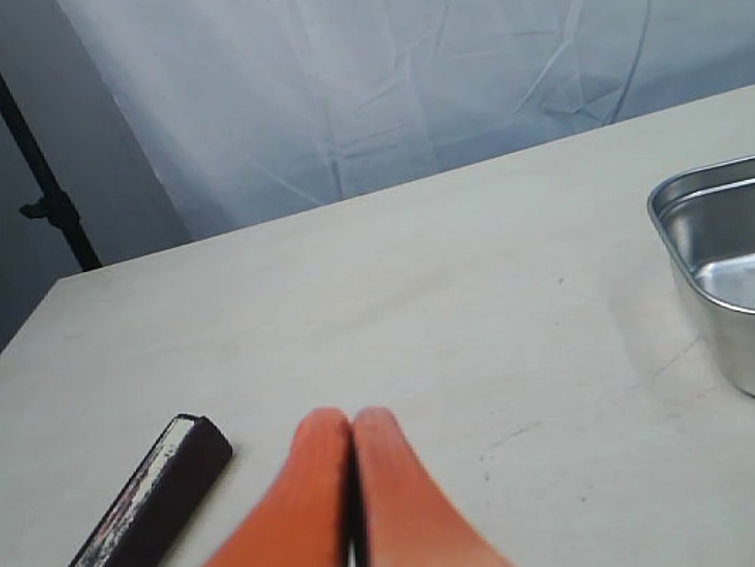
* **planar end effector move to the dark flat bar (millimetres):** left: 111, then down: 179
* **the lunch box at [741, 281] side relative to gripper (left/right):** right
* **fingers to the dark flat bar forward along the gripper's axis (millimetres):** 196
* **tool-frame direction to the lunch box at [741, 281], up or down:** down
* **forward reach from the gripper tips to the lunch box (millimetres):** 287
